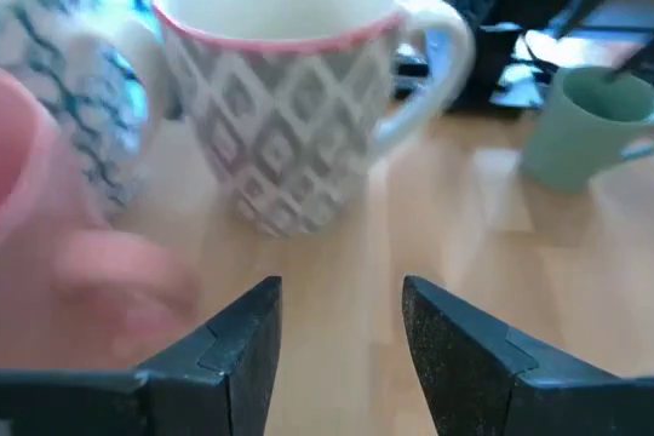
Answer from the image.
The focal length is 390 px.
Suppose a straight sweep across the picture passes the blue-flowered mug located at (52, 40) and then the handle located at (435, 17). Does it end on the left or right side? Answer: Right.
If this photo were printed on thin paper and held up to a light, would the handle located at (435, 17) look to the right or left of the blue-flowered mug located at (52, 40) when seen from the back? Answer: Left.
